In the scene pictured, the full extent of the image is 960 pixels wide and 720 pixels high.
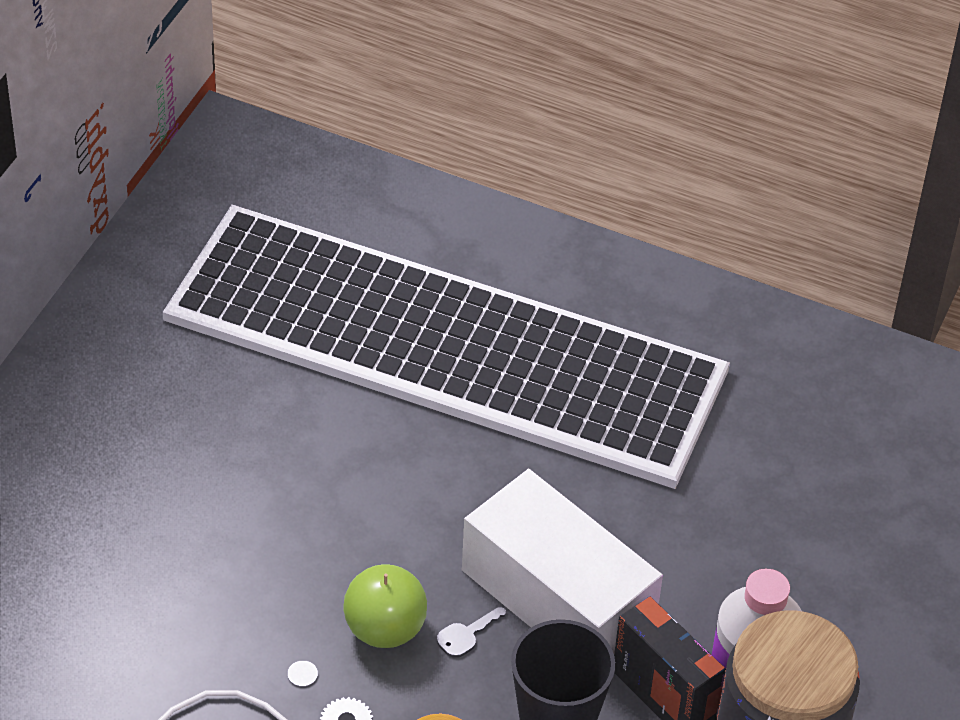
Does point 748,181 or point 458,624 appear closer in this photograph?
point 458,624

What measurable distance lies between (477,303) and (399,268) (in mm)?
73

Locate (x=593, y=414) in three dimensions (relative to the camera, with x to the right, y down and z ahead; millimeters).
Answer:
(88, 42, 2149)

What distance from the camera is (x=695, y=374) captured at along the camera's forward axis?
7.159ft

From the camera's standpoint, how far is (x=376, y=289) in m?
2.227

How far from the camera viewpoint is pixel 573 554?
2.000 m

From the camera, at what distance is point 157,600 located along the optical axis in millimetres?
2040

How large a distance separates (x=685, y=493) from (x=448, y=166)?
1.344 m

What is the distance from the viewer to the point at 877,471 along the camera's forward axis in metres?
2.144

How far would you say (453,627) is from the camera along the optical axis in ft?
6.658

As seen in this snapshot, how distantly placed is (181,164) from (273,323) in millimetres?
211

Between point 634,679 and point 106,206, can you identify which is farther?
point 106,206

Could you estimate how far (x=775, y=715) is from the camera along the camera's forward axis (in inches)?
71.83

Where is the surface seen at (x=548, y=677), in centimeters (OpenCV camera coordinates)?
(4.9, 22.6, 197.2)

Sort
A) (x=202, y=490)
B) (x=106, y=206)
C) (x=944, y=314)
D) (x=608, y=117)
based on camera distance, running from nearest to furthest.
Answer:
(x=202, y=490) → (x=106, y=206) → (x=944, y=314) → (x=608, y=117)

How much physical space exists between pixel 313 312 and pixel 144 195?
20.4 cm

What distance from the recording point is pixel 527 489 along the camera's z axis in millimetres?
2038
